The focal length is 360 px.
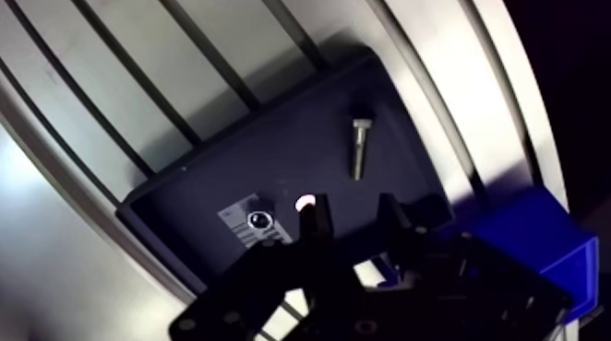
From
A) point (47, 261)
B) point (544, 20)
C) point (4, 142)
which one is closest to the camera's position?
point (544, 20)

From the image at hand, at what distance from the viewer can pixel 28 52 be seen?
201 mm

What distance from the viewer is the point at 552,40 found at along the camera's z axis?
194 mm

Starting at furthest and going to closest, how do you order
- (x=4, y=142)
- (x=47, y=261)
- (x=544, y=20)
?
(x=47, y=261) → (x=4, y=142) → (x=544, y=20)

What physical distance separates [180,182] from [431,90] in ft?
0.609

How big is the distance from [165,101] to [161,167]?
0.050m

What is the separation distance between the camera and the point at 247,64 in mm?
210

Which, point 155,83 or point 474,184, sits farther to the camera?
point 474,184

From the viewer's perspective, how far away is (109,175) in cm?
25.3

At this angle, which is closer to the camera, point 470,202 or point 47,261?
point 470,202

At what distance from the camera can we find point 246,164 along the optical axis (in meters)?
0.237

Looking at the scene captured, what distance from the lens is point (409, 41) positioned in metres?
0.204

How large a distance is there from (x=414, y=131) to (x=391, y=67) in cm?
4.2

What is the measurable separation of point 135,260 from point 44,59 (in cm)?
19.0

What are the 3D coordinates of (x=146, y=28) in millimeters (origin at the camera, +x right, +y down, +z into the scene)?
(-101, -92, 198)

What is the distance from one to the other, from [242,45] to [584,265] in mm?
294

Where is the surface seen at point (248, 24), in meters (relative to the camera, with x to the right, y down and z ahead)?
(-0.033, -0.088, 0.198)

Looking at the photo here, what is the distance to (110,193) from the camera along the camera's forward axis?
265mm

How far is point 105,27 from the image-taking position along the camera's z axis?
0.202m

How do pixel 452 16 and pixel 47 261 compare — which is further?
pixel 47 261

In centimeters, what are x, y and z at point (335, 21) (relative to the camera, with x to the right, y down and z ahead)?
(1.8, -8.8, 19.6)

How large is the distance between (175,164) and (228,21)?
102 millimetres

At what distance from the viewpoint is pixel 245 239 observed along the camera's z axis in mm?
268
